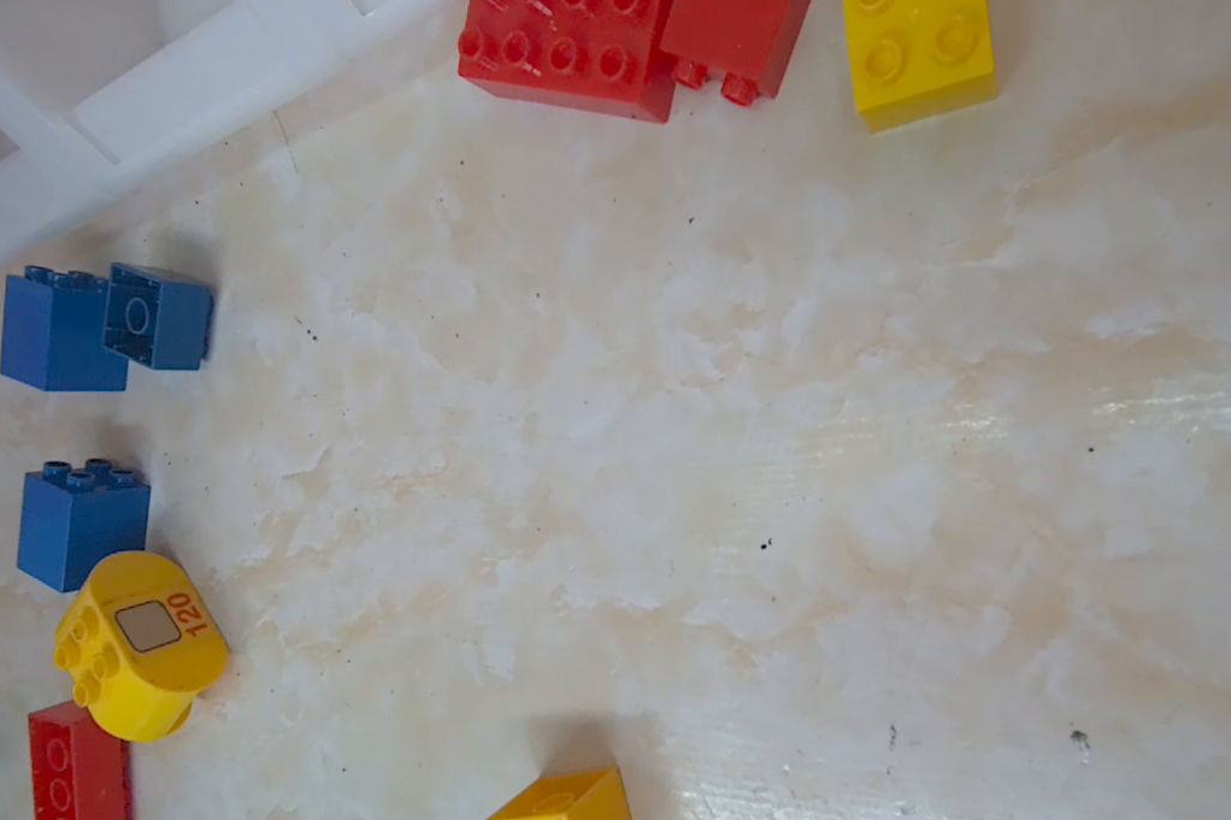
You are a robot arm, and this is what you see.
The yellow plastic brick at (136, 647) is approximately 2 inches in width.
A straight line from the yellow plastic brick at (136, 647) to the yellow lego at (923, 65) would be 13 inches long.
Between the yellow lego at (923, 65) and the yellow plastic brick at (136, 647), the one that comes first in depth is the yellow lego.
